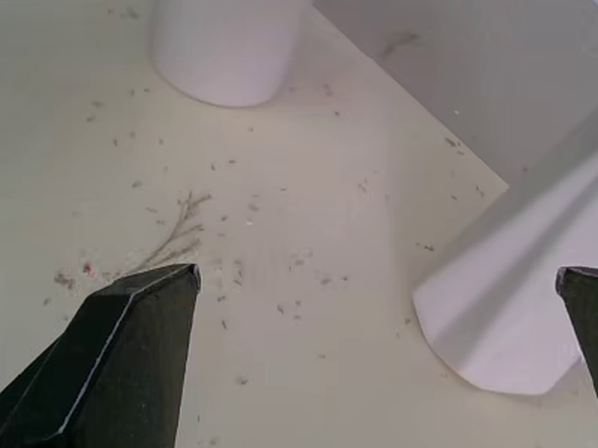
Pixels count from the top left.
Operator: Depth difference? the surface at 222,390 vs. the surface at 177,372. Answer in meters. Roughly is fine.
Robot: 0.12 m.
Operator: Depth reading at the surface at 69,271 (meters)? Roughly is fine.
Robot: 0.23 m.
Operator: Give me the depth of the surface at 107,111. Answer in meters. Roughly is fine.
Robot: 0.29 m.
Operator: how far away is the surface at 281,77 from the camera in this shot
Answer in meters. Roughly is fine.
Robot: 0.33 m.
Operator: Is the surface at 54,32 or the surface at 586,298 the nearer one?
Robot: The surface at 586,298.
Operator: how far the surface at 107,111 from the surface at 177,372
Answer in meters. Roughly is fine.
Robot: 0.23 m.
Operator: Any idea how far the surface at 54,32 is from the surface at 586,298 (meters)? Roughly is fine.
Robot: 0.31 m.
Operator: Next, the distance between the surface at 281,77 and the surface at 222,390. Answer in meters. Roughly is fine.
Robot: 0.18 m.
